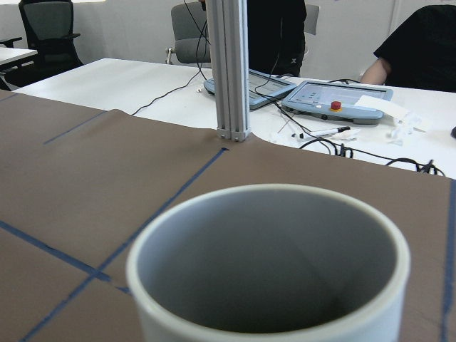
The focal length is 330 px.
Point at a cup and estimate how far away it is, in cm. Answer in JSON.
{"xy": [265, 263], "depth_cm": 17.5}
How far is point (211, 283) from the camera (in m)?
0.17
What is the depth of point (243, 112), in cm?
64.1
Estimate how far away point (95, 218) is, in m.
0.53
